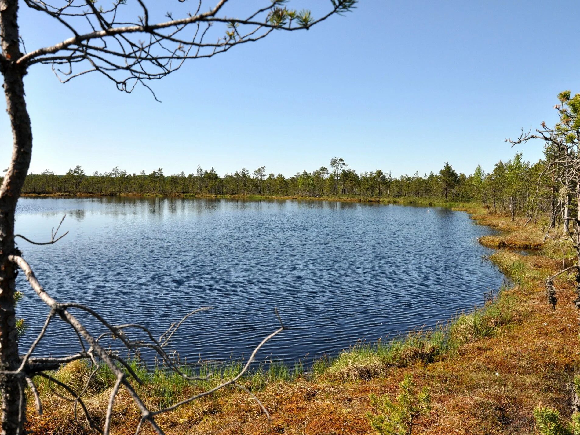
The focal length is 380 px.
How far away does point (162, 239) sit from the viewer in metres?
34.5

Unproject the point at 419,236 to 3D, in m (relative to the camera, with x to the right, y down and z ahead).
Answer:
(13.20, 1.96, 38.30)

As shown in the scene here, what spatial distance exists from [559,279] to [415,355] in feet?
32.3

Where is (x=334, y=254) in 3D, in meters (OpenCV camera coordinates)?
(3.33, 2.76, 28.14)

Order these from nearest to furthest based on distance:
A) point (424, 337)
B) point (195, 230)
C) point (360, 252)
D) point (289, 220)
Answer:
1. point (424, 337)
2. point (360, 252)
3. point (195, 230)
4. point (289, 220)

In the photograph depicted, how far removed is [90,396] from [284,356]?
5133 mm

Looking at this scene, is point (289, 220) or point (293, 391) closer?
point (293, 391)

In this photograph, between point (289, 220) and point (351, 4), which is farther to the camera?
point (289, 220)

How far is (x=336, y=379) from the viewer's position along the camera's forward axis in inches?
336

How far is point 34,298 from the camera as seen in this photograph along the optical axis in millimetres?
16493

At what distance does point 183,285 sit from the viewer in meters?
19.1

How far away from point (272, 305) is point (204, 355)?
16.8 feet

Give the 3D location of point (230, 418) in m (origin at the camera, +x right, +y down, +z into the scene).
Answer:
(-1.05, 3.54, 6.74)

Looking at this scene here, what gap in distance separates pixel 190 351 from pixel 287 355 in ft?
9.76

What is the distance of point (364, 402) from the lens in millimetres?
7015

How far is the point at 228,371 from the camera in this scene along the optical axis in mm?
9319

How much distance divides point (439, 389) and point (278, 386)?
3.30 meters

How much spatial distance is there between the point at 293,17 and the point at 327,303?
15.0m

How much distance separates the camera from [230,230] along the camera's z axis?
41.5 m

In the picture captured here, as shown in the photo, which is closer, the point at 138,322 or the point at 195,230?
the point at 138,322

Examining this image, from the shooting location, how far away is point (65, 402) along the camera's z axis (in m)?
7.02

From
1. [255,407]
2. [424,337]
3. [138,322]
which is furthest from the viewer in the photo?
[138,322]

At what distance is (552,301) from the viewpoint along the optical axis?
29.9ft
